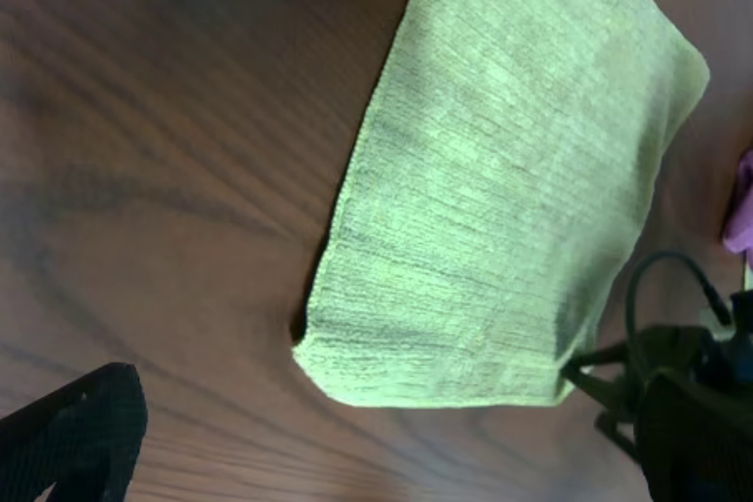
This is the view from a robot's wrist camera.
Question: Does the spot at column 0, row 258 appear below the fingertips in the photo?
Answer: no

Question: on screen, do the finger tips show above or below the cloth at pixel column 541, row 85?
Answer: below

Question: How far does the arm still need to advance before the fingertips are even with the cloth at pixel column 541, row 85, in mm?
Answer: 249 millimeters

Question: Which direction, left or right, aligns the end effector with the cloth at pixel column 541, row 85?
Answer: right

